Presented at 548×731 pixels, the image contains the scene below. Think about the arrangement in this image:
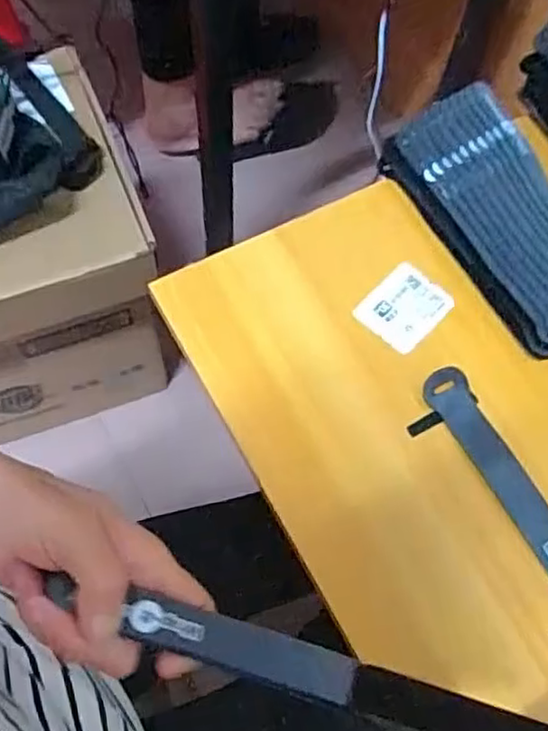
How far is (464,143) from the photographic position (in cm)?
51.9

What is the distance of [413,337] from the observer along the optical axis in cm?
48.9

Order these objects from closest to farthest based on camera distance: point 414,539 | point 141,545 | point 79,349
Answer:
point 141,545
point 414,539
point 79,349

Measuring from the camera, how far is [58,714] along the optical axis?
1.164 feet

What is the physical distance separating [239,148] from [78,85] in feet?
1.52

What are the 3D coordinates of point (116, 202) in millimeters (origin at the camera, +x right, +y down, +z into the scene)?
(-160, -157, 699)

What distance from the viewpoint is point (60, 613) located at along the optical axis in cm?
25.6

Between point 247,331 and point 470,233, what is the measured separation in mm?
177

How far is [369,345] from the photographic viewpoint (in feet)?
1.58

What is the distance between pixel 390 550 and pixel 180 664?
0.20 m

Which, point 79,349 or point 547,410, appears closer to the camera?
point 547,410

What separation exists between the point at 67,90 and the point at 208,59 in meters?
0.35

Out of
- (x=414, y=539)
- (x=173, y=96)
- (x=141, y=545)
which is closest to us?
(x=141, y=545)

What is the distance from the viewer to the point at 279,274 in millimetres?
497

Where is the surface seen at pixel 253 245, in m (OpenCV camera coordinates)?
(-0.016, -0.083, 0.507)

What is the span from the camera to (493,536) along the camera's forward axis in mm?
422

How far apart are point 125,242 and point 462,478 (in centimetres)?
40.3

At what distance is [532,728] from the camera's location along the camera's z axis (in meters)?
0.24

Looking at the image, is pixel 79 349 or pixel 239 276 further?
pixel 79 349

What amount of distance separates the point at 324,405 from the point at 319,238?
0.412ft

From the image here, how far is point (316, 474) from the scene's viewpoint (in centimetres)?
44.2

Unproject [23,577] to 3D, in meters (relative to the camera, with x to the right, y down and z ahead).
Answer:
(-0.110, 0.092, 0.273)

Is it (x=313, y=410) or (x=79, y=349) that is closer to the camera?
(x=313, y=410)
